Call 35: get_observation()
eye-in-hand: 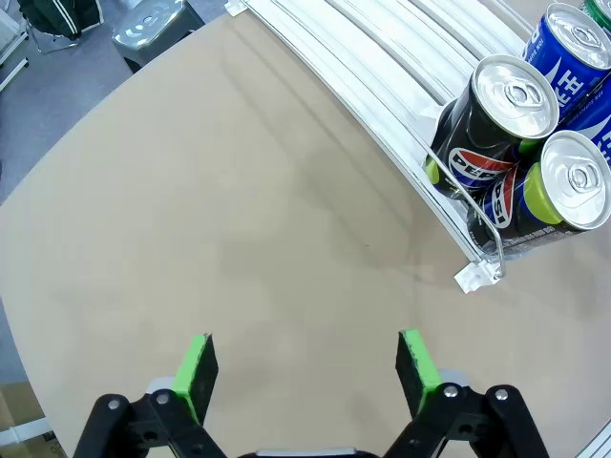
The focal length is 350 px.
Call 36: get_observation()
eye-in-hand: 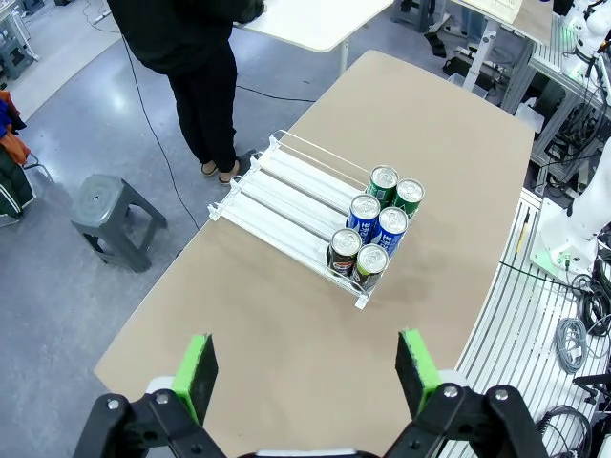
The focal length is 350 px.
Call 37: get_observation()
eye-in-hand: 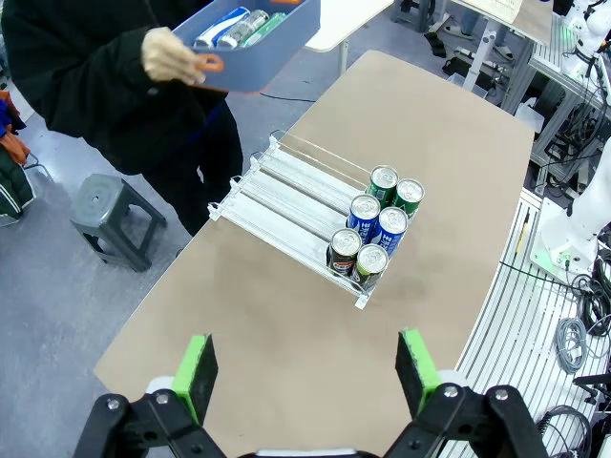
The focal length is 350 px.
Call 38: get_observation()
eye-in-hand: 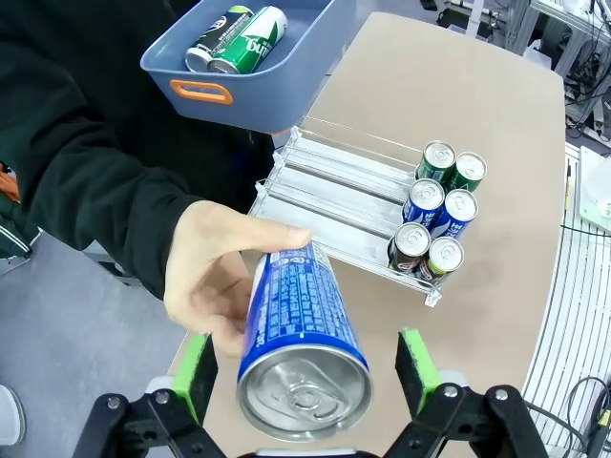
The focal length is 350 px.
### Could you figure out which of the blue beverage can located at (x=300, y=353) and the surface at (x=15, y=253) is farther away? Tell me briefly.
The surface at (x=15, y=253), by depth.

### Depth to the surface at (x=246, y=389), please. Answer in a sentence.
It's 10.5 cm away.

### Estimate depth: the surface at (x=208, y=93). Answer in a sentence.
The depth is 33.6 cm.

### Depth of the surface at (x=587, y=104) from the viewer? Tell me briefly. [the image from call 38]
142.3 cm, roughly.

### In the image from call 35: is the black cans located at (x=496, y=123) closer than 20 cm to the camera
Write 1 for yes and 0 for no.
1

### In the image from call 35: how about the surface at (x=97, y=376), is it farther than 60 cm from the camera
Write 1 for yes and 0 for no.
0

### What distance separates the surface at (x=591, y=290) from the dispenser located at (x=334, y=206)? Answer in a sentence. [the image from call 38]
It comes to 68.7 cm.

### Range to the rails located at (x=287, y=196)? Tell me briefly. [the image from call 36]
75.1 cm from the camera.

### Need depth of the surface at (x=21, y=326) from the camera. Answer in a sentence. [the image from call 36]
The depth is 142.4 cm.

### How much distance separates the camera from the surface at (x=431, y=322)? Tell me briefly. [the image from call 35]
Depth: 24.6 cm.

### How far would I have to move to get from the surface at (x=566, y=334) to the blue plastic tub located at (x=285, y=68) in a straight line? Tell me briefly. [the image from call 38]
Somewhere around 80.3 cm.

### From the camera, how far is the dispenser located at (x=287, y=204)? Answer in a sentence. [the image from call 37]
I'd estimate 74.1 cm.

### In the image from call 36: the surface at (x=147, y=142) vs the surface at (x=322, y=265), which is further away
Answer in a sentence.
I'd go with the surface at (x=147, y=142).

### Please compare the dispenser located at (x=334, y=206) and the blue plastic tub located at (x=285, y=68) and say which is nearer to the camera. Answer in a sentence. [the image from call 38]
The blue plastic tub is the nearer one.

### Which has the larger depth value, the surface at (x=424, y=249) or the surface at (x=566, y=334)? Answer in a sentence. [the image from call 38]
The surface at (x=566, y=334) is the farther one.

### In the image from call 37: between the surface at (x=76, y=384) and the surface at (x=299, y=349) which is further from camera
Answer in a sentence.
The surface at (x=76, y=384) sits farther back.

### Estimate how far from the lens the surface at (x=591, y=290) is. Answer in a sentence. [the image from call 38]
The surface at (x=591, y=290) sits about 63.7 cm away.

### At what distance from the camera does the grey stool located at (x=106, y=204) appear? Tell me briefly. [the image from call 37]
Close to 129.2 cm.

